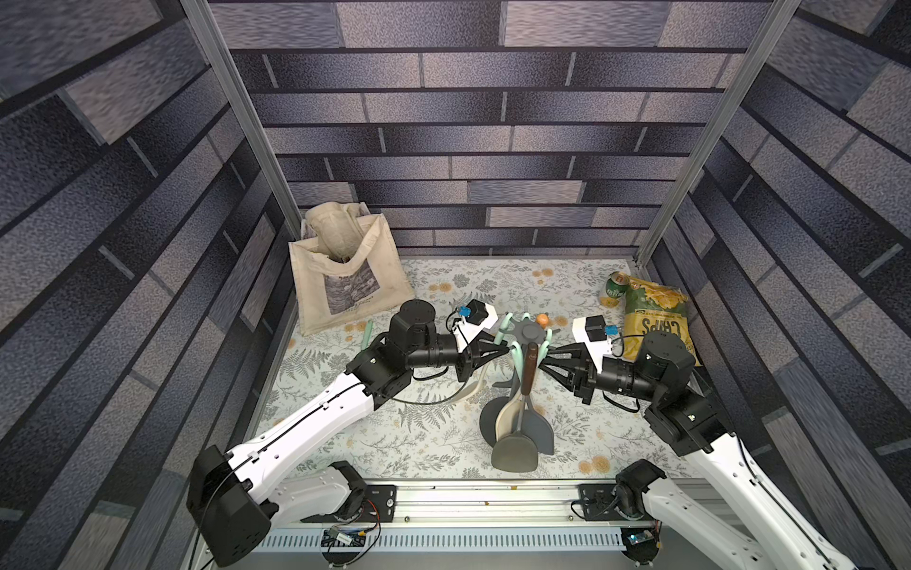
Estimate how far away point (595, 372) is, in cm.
55.4
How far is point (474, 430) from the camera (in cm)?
86.3
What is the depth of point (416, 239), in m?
1.22
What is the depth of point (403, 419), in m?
0.88
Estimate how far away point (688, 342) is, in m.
0.97
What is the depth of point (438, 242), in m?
1.23
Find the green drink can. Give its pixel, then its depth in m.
(618, 281), 1.022 m
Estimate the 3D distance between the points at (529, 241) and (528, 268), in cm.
10.1
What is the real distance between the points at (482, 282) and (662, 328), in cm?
55.0
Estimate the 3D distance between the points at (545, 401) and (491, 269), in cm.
48.7
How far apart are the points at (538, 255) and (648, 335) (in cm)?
77.7
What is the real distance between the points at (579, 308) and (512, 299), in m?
0.21
